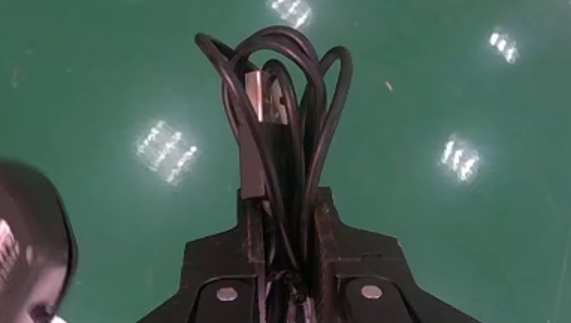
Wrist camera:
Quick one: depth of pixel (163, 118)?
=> 64.9cm.
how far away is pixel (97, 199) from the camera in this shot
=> 56.5cm.
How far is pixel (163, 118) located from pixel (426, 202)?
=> 35.8cm.
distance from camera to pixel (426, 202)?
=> 82.6cm.
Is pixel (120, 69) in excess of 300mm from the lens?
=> Yes.
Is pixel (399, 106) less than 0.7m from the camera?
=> No.
